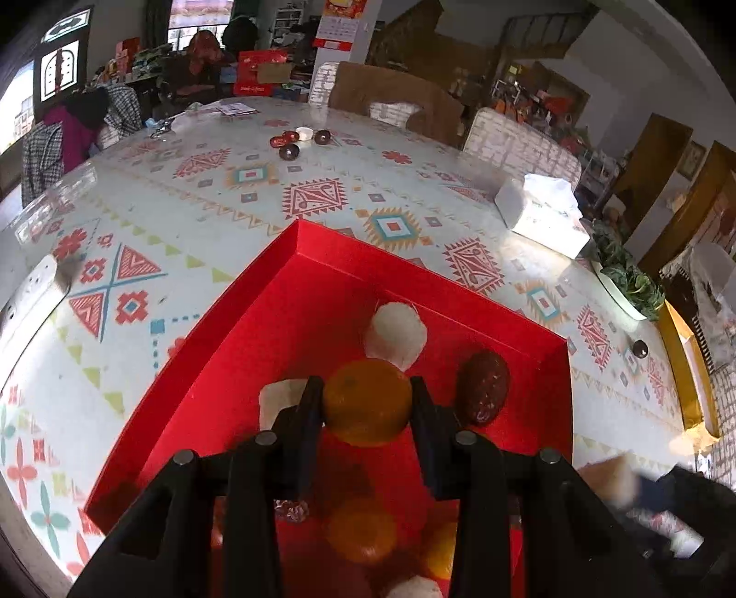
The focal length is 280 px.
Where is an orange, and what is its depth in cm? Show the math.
Position in the image: (367, 403)
Edge pixels: (323, 402), (411, 402)
Apparent size = 411 − 323 = 88 px
True size ≈ 3.4 cm
Depth = focal length × true size ÷ apparent size = 280 × 3.4 ÷ 88 = 10.8 cm
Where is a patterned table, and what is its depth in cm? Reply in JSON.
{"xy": [193, 216], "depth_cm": 22.8}
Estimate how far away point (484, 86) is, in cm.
204.4
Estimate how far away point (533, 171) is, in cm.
70.4
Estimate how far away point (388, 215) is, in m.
0.292
